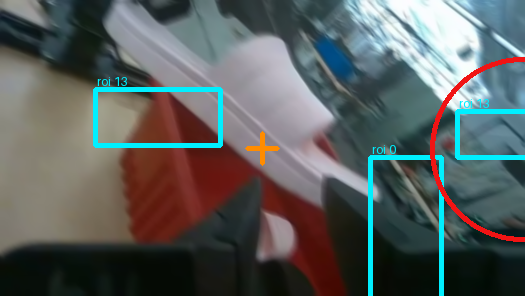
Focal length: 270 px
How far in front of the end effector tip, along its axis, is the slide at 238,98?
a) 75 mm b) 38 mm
a)
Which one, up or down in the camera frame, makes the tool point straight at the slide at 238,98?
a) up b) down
a)
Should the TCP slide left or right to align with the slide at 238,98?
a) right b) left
b)
